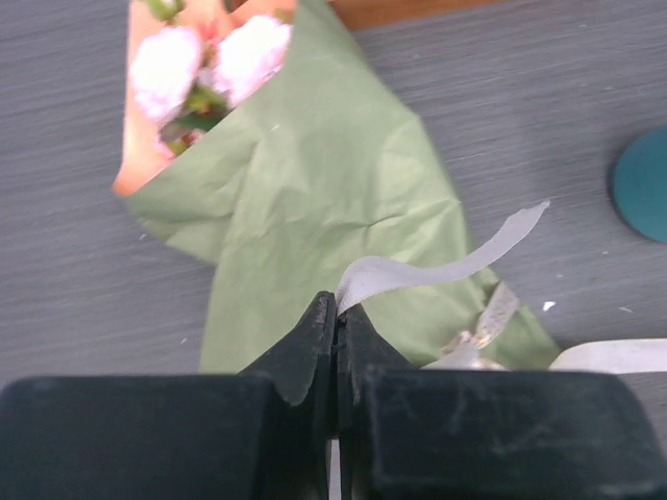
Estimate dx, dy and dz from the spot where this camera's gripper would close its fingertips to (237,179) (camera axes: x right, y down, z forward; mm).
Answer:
(-64, -65, 148)

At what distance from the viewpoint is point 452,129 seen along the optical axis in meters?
0.40

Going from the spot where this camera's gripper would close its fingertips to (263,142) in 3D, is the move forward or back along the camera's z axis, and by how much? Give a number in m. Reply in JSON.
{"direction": "forward", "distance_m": 0.144}

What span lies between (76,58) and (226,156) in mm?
263

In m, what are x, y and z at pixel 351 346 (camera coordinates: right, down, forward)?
(0.004, 0.021, 0.096)

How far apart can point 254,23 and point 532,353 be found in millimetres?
330

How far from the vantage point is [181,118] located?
33.6 cm

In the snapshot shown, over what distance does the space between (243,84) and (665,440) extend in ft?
1.43

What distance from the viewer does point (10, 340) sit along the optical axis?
0.41 metres

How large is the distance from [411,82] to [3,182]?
1.284 ft

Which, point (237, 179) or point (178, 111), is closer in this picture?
point (237, 179)

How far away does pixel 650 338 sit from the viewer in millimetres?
369

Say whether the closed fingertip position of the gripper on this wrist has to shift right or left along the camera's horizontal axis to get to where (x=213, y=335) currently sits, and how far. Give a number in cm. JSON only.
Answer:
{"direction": "left", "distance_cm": 8.5}

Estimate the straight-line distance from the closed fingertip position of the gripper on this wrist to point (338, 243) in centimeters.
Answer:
16.4

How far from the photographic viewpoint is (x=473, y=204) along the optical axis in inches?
15.47

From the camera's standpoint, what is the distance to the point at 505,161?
1.298 feet

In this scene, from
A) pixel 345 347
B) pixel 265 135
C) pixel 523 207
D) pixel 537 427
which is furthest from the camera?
pixel 523 207

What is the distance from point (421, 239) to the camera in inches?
12.66

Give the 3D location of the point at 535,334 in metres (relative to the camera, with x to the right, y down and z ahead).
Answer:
(0.162, 0.068, 0.356)

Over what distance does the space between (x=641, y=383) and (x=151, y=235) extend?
43.9 centimetres

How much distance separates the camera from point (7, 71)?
439 mm

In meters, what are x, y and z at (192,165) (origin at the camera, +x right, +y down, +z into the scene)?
(-0.089, -0.053, 0.285)

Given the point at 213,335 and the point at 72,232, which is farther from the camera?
the point at 72,232

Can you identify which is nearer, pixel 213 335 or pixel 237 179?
pixel 237 179

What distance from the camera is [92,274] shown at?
40.7cm

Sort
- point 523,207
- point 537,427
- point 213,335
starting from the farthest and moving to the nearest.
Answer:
1. point 523,207
2. point 213,335
3. point 537,427

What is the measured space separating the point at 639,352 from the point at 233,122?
35.4 centimetres
